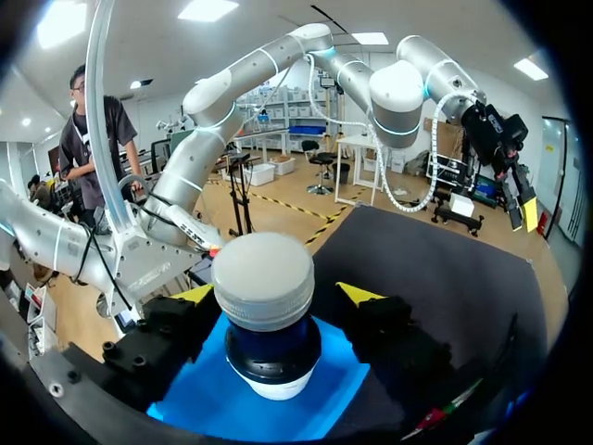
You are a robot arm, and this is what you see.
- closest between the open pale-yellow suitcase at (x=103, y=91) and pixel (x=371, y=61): No open pale-yellow suitcase visible.
- the cap at (x=263, y=278) observed depth: 0.07 meters.
- pixel (x=278, y=243) camera distance: 0.08 meters.
